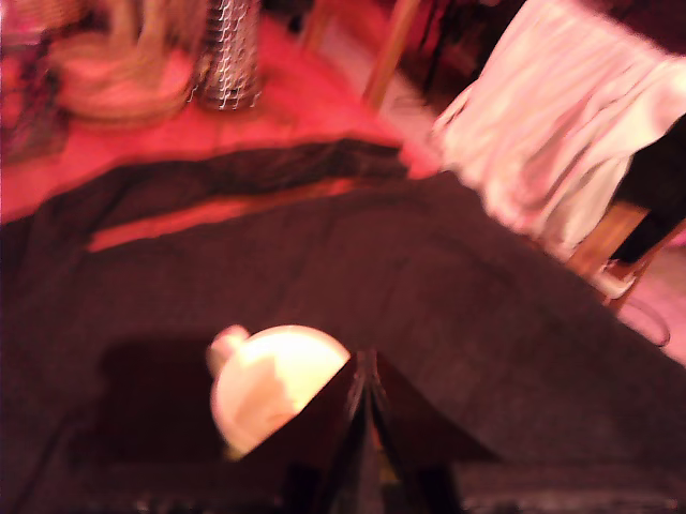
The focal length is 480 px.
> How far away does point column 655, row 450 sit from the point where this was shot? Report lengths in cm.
about 37.7 centimetres
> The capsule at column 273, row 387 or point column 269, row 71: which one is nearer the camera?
the capsule at column 273, row 387
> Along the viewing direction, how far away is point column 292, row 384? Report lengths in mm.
about 325 millimetres
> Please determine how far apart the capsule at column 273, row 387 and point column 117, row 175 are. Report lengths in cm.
about 28.8 centimetres
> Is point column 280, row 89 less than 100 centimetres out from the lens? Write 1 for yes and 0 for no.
1
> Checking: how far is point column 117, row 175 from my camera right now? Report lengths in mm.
about 475 millimetres
